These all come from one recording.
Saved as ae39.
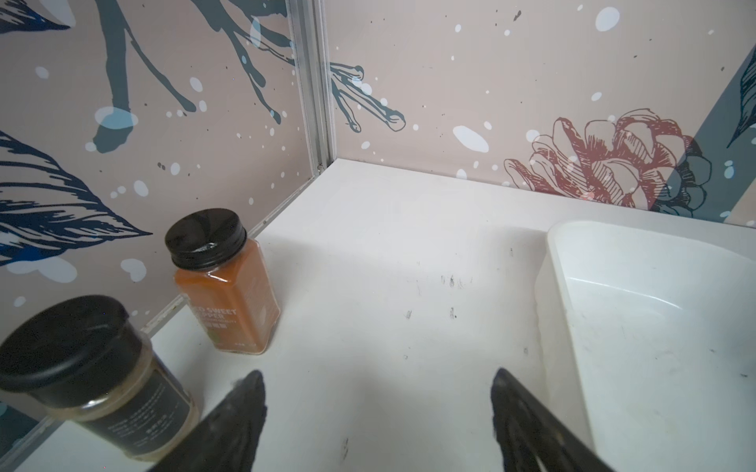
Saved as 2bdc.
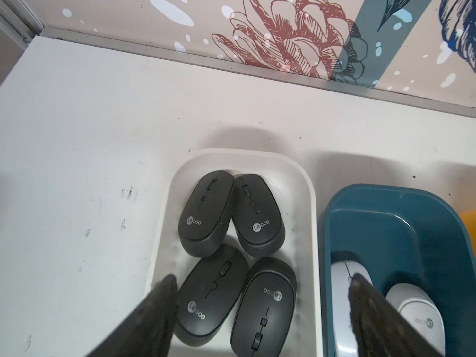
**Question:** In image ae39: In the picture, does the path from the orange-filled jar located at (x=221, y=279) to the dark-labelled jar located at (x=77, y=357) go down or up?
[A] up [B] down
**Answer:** B

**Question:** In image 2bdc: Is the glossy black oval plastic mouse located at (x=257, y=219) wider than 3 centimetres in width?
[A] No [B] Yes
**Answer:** B

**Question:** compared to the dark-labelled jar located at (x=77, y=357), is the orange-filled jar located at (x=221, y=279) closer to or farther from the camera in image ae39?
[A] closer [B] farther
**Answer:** B

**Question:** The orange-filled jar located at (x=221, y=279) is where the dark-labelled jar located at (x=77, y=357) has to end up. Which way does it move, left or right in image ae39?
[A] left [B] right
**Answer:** B

